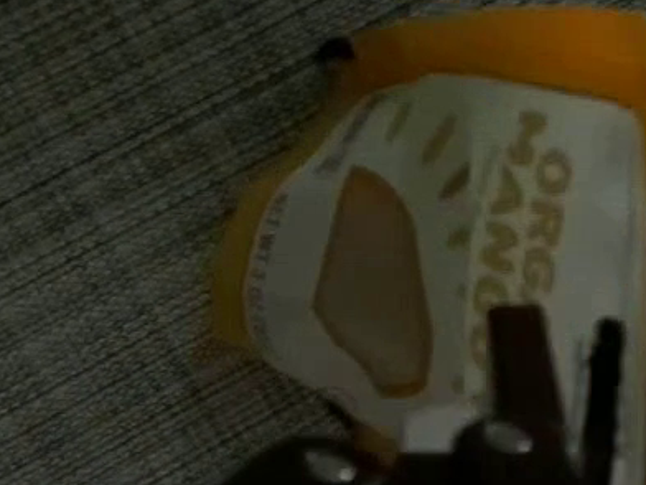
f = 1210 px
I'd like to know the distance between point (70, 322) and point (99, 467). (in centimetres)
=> Around 4.4 centimetres.
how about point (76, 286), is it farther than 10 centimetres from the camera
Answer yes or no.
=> Yes.
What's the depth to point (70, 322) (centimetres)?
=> Around 33.7 centimetres.
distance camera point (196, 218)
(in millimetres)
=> Around 338 millimetres.
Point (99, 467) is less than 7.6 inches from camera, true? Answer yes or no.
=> No.
